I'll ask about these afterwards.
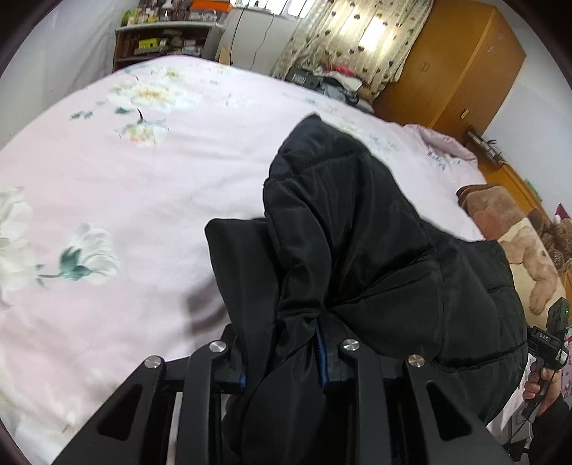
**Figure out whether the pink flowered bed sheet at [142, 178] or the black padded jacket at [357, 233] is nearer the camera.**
The black padded jacket.

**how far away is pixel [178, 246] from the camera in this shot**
0.182 metres.

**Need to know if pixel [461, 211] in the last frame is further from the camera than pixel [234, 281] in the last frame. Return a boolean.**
True

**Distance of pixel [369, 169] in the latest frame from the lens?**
0.137 metres.

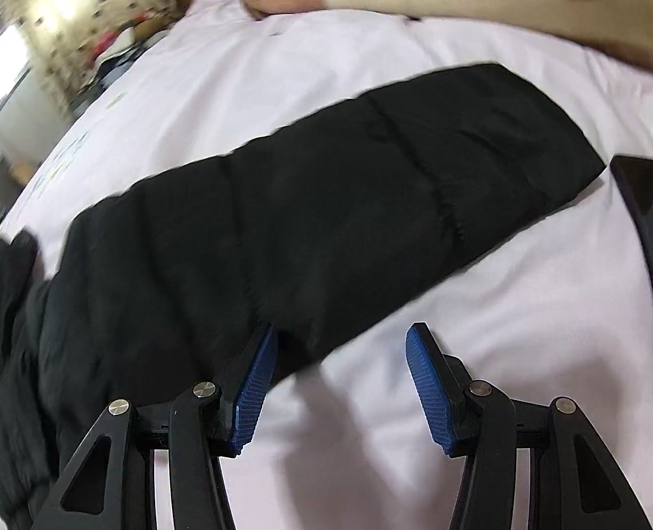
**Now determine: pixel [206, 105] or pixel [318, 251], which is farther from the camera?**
Pixel [206, 105].

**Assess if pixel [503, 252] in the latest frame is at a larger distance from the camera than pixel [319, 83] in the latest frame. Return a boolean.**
False

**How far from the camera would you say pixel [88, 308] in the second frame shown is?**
0.127 metres.

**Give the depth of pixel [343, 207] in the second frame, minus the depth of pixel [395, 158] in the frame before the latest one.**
-0.491 metres.

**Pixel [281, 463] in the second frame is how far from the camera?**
0.113 metres.

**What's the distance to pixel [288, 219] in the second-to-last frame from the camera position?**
0.113 metres.

